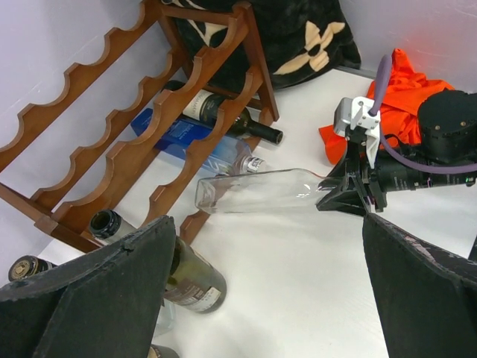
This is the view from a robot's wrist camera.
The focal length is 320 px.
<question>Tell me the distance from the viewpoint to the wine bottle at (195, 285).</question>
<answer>431 mm, roughly.</answer>
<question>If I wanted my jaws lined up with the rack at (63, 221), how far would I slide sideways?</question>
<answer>Estimate: 234 mm left.</answer>
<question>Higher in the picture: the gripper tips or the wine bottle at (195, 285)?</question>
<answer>The gripper tips are higher in the picture.</answer>
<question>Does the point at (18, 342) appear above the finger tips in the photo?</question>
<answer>No.</answer>
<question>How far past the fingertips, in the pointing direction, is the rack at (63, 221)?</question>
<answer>I'd say 115 mm.</answer>
